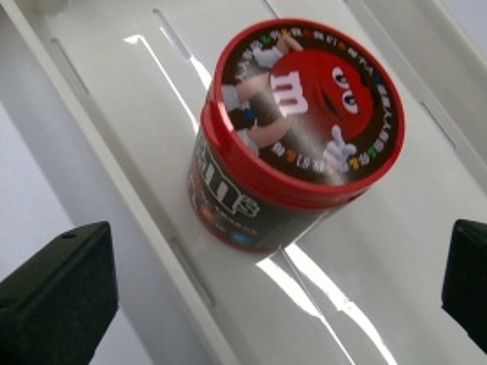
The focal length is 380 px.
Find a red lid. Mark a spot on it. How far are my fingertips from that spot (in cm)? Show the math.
Where the fingertips would meet: pixel (275, 232), depth ≈ 11.2 cm
Red lid: pixel (305, 113), depth ≈ 11.3 cm
Ahead = object depth − fingertip depth = 11.3 − 11.2 = 0.1 cm
Right of the fingertips ≈ 0.9 cm
Down from the fingertips ≈ -3.5 cm
Distance = √(ahead² + right² + down²) = √(0.1² + 0.9² + (-3.5)²) = 3.6 cm
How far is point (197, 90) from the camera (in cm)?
19.7
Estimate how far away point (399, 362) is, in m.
0.18
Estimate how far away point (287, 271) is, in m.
0.18
